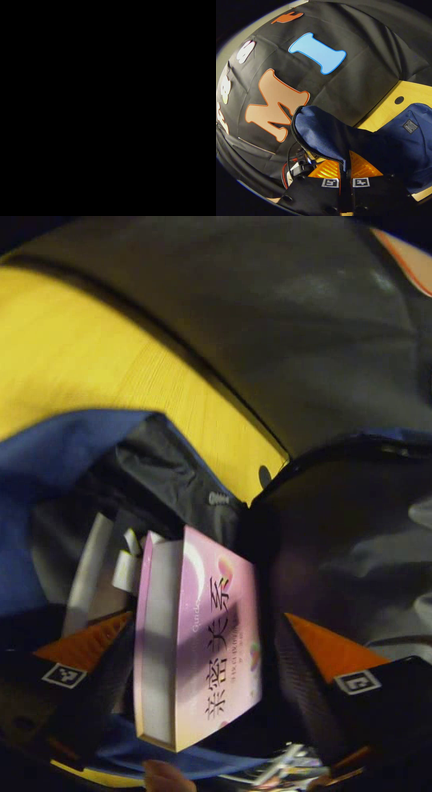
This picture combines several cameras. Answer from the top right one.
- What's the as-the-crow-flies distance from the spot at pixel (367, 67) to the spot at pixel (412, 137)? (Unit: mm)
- I get 413 mm.
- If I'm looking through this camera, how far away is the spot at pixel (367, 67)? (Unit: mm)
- It's roughly 408 mm from the lens.
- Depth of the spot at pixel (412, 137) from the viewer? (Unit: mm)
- Estimated at 173 mm.
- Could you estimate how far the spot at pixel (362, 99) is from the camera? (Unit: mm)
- It's roughly 468 mm from the lens.
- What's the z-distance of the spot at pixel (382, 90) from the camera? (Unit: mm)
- The camera is 453 mm from the spot at pixel (382, 90).
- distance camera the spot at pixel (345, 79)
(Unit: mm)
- 434 mm, roughly.
